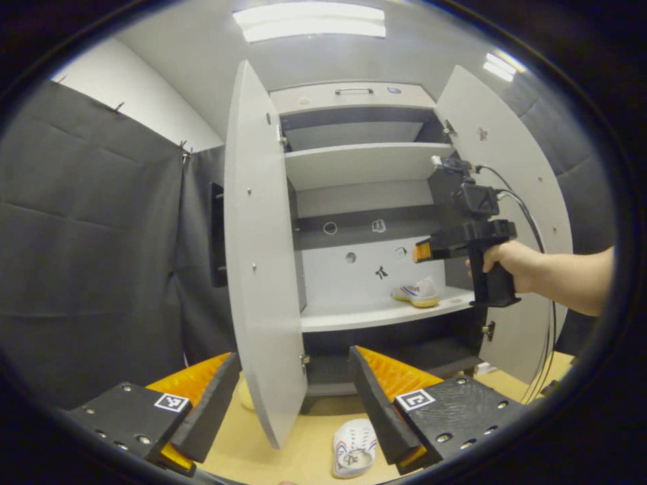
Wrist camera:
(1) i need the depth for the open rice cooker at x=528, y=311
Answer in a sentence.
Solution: This photo doesn't show any open rice cooker.
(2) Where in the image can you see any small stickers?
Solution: x=352, y=258
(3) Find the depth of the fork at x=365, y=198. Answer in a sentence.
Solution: I can't spot any fork.
